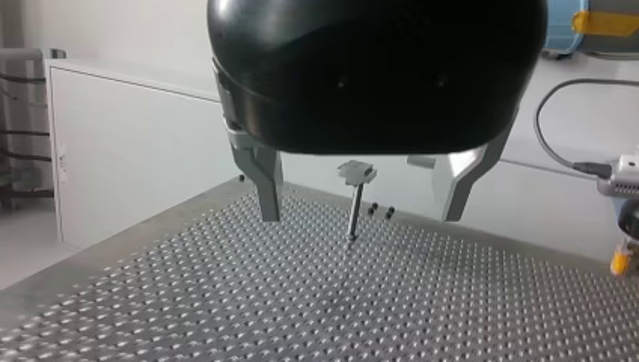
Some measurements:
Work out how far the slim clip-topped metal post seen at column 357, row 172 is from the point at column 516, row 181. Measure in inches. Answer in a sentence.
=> Between the slim clip-topped metal post seen at column 357, row 172 and the point at column 516, row 181, the distance is 27.9 in.
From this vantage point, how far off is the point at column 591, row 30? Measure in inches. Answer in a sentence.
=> The depth of the point at column 591, row 30 is 15.7 in.
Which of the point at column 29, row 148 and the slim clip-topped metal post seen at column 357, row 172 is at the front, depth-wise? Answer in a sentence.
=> Of the point at column 29, row 148 and the slim clip-topped metal post seen at column 357, row 172, the shallower in depth is the slim clip-topped metal post seen at column 357, row 172.
